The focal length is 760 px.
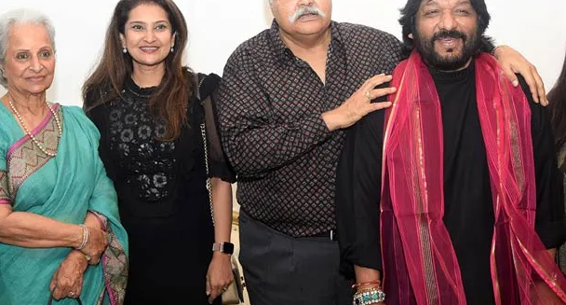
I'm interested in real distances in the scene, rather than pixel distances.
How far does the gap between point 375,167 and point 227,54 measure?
71.1 inches

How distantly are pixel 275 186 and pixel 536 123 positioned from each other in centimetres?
83

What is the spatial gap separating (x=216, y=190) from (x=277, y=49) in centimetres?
54

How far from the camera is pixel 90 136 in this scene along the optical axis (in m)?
2.53

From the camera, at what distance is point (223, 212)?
273 centimetres

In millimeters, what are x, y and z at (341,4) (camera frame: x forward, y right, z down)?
(4047, 297, -767)

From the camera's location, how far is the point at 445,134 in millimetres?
2354

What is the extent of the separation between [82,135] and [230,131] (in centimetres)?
50

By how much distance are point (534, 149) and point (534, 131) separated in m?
0.05

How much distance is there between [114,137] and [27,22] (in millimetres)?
467

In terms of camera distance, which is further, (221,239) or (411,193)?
(221,239)

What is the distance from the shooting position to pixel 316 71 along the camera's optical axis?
8.59 feet

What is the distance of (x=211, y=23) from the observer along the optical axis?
3.91 metres

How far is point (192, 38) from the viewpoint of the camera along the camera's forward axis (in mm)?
3896

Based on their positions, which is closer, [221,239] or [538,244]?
[538,244]

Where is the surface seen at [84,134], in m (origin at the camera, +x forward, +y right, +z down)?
(2.51, -0.67, -0.06)

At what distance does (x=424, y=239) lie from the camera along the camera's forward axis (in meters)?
2.27

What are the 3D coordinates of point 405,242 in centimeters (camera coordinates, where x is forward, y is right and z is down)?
(227, 36, 27)

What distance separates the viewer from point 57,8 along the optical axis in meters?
3.55

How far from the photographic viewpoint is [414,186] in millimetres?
2281
